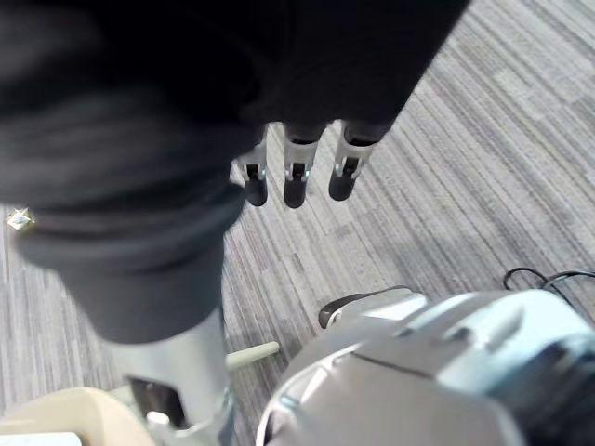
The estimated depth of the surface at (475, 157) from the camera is 541 mm.
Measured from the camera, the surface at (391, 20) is 50 mm away.
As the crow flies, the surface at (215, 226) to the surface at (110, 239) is 19 mm.
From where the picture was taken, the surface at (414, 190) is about 568 mm away.
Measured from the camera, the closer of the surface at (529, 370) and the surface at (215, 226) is the surface at (215, 226).
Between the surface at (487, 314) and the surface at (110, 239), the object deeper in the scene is the surface at (487, 314).
